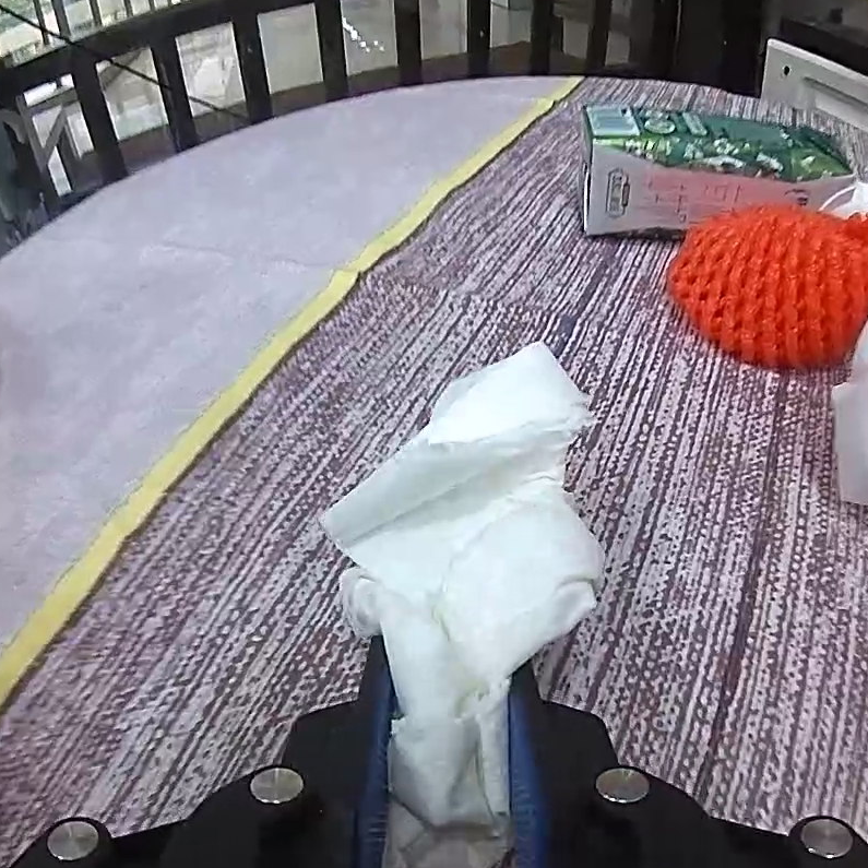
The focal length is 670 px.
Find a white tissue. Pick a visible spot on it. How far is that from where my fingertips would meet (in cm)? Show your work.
Where the fingertips would meet: pixel (457, 680), depth ≈ 12.9 cm
White tissue: pixel (468, 544), depth ≈ 12.8 cm
Ahead = object depth − fingertip depth = 12.8 − 12.9 = -0.1 cm
Right of the fingertips ≈ 0.2 cm
Down from the fingertips ≈ -2.7 cm
Total distance = √(ahead² + right² + down²) = √((-0.1)² + 0.2² + (-2.7)²) = 2.7 cm
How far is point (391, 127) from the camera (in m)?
0.378
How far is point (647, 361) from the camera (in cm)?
21.4
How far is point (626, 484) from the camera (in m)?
0.181
